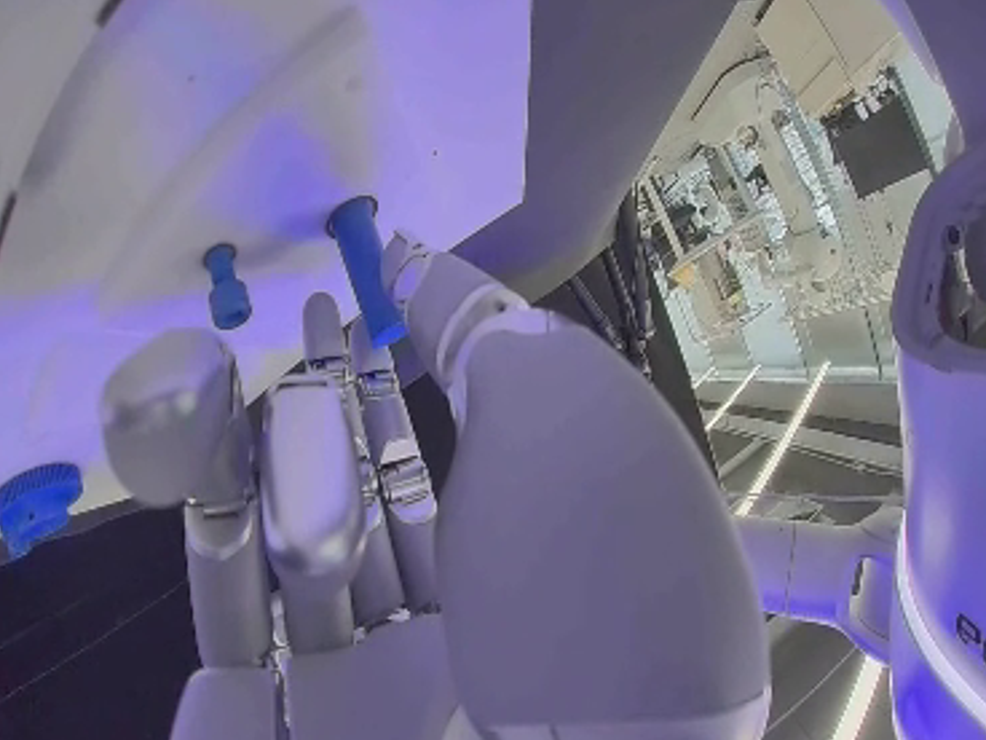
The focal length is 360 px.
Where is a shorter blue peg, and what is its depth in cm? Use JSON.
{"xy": [226, 285], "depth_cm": 9.5}
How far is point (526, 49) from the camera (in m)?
0.10
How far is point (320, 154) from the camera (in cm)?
9.6
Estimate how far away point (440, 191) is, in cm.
15.9
